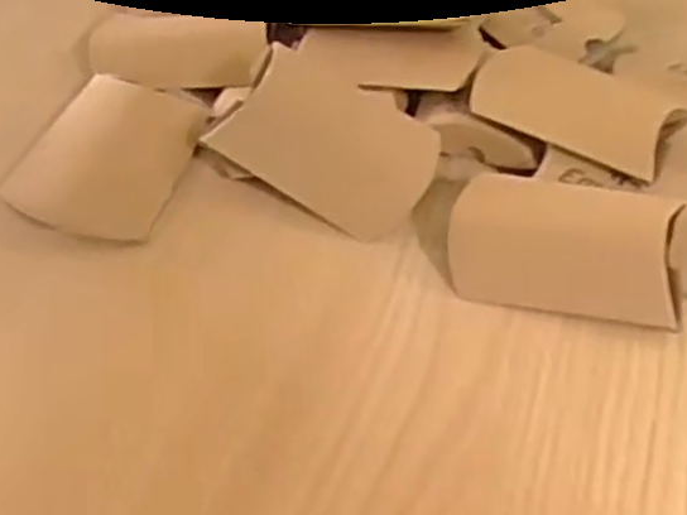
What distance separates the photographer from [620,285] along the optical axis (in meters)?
0.35

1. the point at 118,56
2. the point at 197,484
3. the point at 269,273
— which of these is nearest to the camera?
the point at 197,484

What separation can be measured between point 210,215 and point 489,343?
12.1 cm

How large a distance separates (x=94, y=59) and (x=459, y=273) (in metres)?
0.20

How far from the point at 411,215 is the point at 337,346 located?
73mm

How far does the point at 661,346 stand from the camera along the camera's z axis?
34.5 cm

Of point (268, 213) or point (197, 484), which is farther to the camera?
point (268, 213)

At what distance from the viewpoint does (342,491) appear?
302 millimetres

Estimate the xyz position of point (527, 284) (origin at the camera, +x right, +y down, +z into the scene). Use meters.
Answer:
(0.069, 0.010, 0.358)

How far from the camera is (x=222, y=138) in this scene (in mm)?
393

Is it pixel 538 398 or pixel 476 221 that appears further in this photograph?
pixel 476 221

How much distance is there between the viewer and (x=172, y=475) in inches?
11.96

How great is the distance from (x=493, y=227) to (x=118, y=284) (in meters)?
0.14

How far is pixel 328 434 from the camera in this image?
31.6cm

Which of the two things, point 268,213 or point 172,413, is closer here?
point 172,413

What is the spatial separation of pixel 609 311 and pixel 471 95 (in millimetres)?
115

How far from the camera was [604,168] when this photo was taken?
385 millimetres

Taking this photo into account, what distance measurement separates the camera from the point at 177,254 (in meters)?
0.37

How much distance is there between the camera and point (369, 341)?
1.127 feet

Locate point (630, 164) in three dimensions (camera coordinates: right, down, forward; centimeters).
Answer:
(11.6, -3.7, 38.3)

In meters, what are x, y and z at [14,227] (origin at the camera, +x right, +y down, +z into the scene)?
(-0.126, -0.011, 0.371)

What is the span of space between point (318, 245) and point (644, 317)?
0.410 ft

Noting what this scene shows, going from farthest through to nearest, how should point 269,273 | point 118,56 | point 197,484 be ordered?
point 118,56 > point 269,273 > point 197,484
